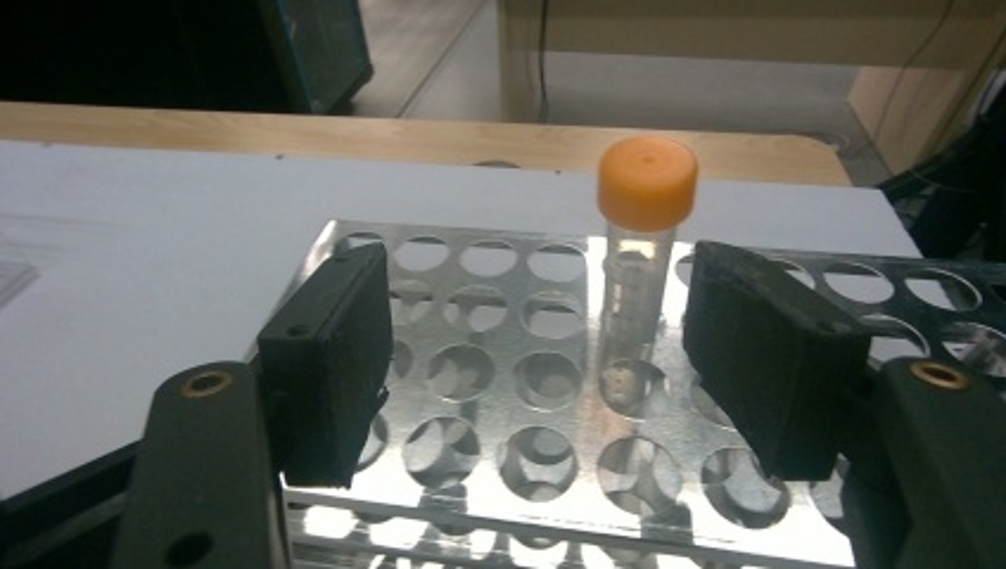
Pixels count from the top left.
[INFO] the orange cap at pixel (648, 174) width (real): 2 centimeters
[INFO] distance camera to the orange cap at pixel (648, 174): 11 centimeters
